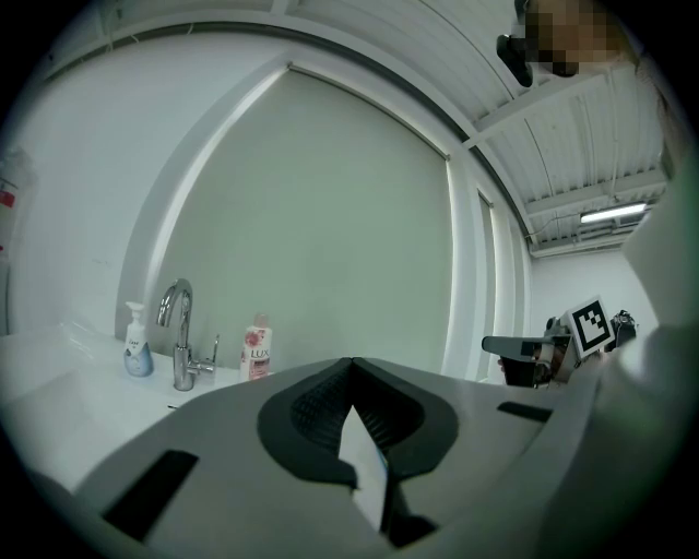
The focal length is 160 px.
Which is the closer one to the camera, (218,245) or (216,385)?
(216,385)

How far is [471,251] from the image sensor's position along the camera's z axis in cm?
98.2

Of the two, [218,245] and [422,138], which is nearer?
[218,245]

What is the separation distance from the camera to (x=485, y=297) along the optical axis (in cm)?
98.1

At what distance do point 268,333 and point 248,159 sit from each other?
0.675 metres

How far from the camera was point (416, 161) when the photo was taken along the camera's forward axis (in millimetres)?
996

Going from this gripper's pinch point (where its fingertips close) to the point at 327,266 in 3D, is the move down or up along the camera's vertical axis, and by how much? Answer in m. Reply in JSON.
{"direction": "up", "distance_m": 0.104}

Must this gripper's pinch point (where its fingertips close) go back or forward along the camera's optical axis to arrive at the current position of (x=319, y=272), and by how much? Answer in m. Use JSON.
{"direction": "forward", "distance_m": 0.515}

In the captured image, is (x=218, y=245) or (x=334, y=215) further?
(x=334, y=215)

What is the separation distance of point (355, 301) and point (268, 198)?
540 millimetres

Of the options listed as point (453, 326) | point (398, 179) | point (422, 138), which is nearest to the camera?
point (398, 179)

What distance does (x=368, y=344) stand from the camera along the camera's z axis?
0.695 metres

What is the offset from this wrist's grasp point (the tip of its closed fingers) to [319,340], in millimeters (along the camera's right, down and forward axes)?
(-122, 176, 491)

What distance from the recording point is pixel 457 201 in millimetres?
1119

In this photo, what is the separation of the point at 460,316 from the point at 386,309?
60.8 cm

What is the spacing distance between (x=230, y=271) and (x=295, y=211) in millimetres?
325

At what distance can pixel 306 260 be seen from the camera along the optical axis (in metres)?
0.606

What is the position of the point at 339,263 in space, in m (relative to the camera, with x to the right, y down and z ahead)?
(-0.042, -0.066, 0.665)

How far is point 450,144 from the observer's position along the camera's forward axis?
109.7cm

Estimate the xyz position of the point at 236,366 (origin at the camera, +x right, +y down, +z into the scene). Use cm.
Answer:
(-38.3, 29.4, 45.8)

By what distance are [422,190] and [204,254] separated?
47.94 inches

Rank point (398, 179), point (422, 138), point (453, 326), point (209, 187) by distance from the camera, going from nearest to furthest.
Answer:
point (209, 187) → point (398, 179) → point (453, 326) → point (422, 138)

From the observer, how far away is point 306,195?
2.046 ft

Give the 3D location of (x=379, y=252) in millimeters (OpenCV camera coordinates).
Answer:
(141, -127, 760)

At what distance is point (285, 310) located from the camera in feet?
1.827

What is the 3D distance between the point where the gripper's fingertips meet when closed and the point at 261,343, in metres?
0.309

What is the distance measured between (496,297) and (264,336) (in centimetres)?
209.1
